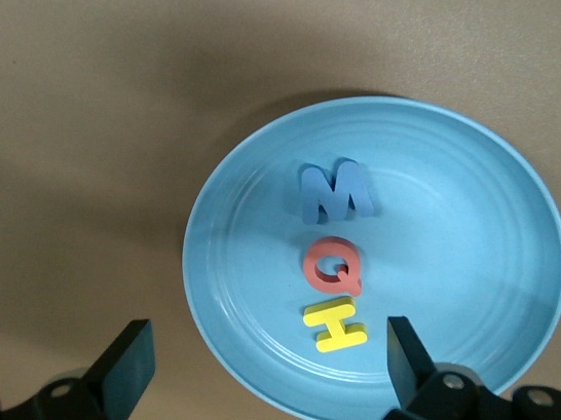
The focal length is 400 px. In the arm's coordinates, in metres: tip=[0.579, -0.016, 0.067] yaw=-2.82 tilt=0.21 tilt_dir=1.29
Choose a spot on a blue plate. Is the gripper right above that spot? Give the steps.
Blue plate: pixel (462, 242)
Spot straight below the gripper: (291, 249)
Gap right in the image ~ 0.094 m
Gap up in the image ~ 0.008 m
Image right, in the arm's axes = (cos(yaw), sin(yaw)) = (cos(-2.82), sin(-2.82)) = (-0.949, -0.316)
Image up, in the arm's axes = (-sin(yaw), cos(yaw)) = (0.316, -0.949)
Move = gap right * image right + gap up * image up = 0.094 * (-0.949, -0.316) + 0.008 * (0.316, -0.949) = (-0.087, -0.037) m
Target = tip + move = (0.579, -0.016) + (-0.087, -0.037) = (0.492, -0.053) m
Length of the move = sqrt((-0.087)**2 + (-0.037)**2) = 0.095 m
Lined up (within 0.02 m)? 0.095 >= 0.02, so no
